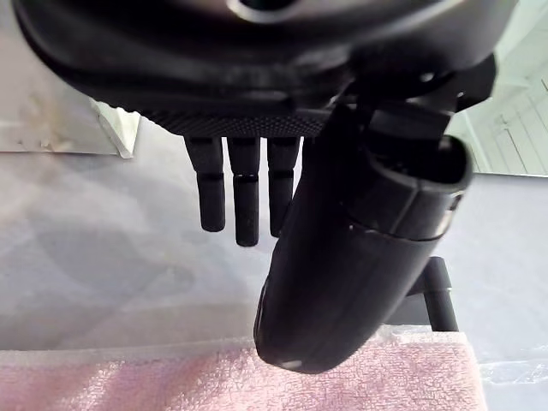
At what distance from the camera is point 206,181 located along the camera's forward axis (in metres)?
0.135

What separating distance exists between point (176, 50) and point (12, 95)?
7.73 inches

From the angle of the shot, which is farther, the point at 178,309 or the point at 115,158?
the point at 115,158

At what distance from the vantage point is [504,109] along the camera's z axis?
244 mm

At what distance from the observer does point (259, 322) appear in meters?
0.087

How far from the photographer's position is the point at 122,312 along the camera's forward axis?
169mm

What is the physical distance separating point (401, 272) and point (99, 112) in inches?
8.30

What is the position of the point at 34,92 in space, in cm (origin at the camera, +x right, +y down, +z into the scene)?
(-15.5, -7.7, 15.7)

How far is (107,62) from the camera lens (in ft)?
0.147

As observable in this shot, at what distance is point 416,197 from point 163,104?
5.4cm

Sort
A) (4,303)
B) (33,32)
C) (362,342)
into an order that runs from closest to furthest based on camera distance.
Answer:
(33,32) → (362,342) → (4,303)

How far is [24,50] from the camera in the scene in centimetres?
13.2

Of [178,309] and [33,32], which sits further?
[178,309]

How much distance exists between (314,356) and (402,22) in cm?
7.7

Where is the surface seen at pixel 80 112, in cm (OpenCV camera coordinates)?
(-13.8, -7.1, 17.3)

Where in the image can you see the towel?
(170, 381)

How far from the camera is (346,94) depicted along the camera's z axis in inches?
2.02

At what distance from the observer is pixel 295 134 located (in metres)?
0.074
